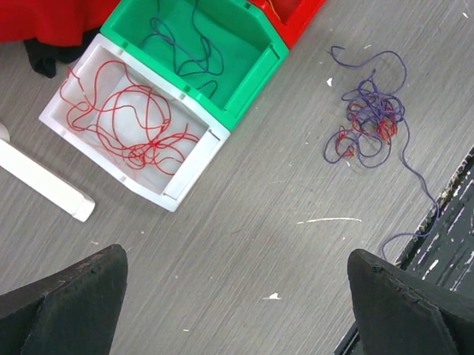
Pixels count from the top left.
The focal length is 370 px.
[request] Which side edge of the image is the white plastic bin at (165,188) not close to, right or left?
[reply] right
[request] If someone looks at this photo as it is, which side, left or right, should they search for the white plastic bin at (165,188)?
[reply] left
